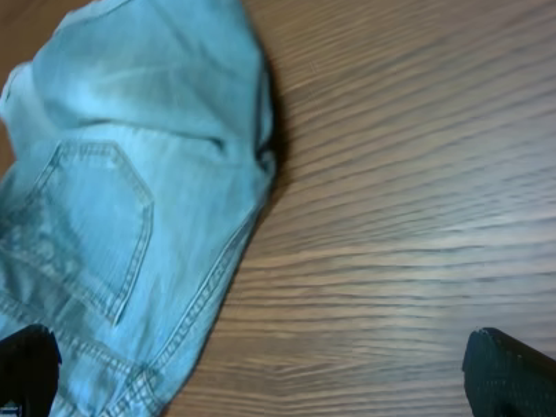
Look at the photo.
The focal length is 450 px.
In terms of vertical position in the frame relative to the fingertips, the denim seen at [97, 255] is further up.
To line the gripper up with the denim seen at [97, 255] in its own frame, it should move 14 cm left and 14 cm down.
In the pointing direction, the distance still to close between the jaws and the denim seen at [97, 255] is 25 cm.
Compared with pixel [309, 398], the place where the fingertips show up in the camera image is higher.
